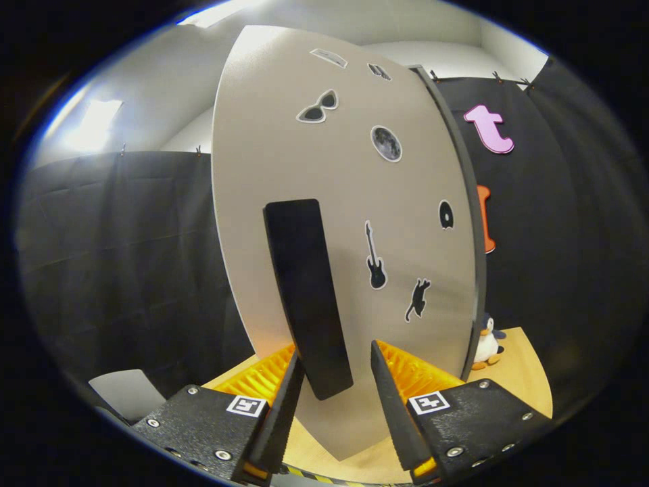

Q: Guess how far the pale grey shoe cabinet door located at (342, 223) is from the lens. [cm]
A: 15.6
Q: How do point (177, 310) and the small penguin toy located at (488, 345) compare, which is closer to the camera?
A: small penguin toy located at (488, 345)
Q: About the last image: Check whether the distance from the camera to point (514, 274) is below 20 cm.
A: No.
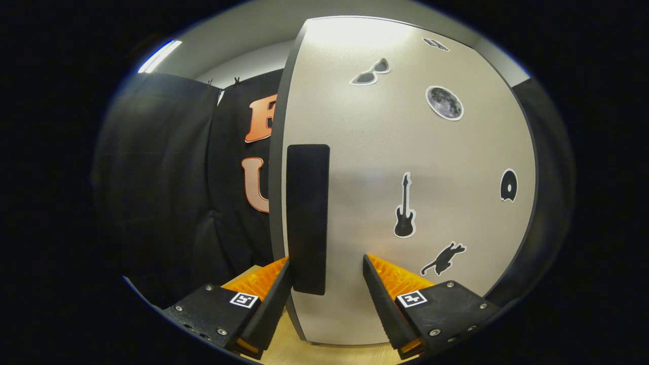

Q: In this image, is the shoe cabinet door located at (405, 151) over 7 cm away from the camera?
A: Yes.
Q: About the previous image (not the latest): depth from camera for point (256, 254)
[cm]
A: 12.3
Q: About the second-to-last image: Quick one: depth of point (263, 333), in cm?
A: 12.2
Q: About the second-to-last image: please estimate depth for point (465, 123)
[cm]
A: 56.5
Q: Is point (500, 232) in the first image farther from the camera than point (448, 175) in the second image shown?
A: Yes.
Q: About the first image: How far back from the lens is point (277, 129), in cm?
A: 13.0
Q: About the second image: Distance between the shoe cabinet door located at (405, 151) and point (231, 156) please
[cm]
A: 68.2
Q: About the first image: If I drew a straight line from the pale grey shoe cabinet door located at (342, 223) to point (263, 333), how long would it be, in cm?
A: 9.9
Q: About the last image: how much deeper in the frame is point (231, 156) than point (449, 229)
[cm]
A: 47.6
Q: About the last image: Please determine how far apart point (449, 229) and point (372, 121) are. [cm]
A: 14.3
